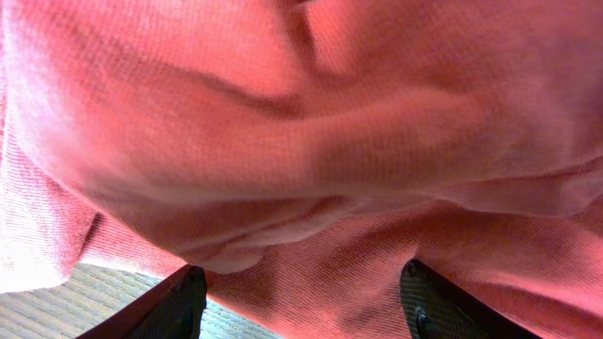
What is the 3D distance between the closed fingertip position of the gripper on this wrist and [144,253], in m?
0.053

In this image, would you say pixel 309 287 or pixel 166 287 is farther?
pixel 309 287

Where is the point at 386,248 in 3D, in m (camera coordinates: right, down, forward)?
(0.026, 0.024, 0.096)

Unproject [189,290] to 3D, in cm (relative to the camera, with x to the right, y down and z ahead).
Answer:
(-3.1, 3.3, 8.3)

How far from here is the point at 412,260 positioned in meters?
0.092

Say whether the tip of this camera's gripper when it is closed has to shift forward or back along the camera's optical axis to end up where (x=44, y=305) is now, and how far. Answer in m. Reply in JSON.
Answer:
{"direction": "forward", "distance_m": 0.025}

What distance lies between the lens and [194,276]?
0.087 metres

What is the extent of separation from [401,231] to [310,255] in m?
0.030

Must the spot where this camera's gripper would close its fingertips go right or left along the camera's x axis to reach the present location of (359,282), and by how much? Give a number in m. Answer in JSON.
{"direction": "right", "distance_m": 0.019}

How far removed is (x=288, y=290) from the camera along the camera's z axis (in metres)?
0.102

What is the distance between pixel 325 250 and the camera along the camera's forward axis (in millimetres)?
98

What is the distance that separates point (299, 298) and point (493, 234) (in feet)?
0.209

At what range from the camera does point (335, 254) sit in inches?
3.85

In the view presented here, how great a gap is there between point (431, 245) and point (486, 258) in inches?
0.67

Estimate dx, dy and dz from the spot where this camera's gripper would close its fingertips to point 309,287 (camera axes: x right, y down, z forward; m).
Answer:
(0.003, 0.005, 0.005)

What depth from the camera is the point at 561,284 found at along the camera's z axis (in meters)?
0.092

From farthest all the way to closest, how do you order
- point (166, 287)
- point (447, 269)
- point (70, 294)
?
point (70, 294), point (447, 269), point (166, 287)

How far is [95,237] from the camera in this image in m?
0.100

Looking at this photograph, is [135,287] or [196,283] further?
[135,287]

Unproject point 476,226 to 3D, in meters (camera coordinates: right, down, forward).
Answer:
(0.052, 0.017, 0.092)

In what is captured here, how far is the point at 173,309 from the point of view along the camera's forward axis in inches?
2.89

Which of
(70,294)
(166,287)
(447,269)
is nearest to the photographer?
(166,287)

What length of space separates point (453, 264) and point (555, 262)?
29 millimetres

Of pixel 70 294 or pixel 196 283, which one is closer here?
pixel 196 283

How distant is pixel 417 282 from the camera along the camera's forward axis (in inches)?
3.29

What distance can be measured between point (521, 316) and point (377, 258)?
0.050 meters
